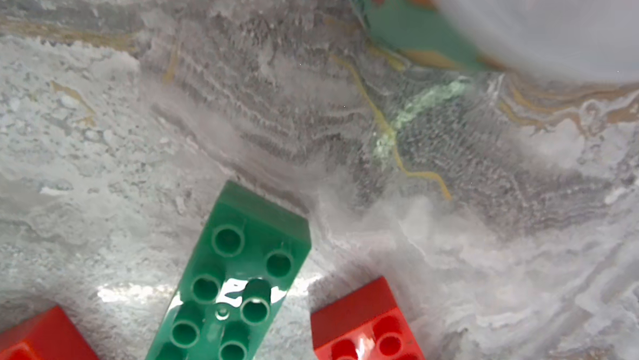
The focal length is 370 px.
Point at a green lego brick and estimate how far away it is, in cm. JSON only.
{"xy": [250, 252], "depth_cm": 10.7}
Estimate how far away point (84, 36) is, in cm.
10.9
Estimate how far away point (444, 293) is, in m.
0.140
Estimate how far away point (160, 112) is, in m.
0.116
